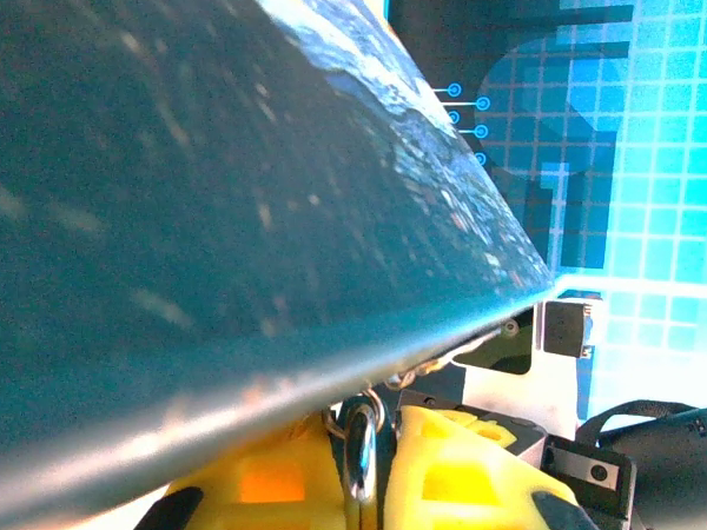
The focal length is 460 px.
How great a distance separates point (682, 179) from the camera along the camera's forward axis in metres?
0.553

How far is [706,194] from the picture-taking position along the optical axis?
0.546 meters

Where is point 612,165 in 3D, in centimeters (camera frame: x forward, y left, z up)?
(57.5, -32.9, 12.7)

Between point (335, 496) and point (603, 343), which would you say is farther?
point (603, 343)

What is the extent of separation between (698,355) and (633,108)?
0.317m

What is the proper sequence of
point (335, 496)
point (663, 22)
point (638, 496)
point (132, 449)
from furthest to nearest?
point (663, 22) → point (638, 496) → point (335, 496) → point (132, 449)

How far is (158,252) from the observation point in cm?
4.3

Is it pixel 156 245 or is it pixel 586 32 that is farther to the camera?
pixel 586 32

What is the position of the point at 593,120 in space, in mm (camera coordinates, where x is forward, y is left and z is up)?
(578, -306, 184)

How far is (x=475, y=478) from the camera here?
0.067m

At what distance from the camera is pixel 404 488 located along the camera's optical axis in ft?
0.205

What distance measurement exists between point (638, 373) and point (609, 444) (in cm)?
42.0

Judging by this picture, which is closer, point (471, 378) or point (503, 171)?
point (471, 378)

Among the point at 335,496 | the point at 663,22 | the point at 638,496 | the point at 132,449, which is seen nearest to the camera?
the point at 132,449

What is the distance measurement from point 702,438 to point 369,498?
0.219 meters

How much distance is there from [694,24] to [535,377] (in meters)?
0.581

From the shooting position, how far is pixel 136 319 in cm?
3.9

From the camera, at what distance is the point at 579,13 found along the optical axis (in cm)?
57.5

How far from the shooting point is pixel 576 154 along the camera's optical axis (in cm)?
58.7

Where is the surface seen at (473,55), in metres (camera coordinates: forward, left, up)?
(0.615, -0.161, 0.282)

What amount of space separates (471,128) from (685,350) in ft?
1.283

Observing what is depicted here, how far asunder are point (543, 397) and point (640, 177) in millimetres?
488

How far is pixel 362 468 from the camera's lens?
0.222 feet
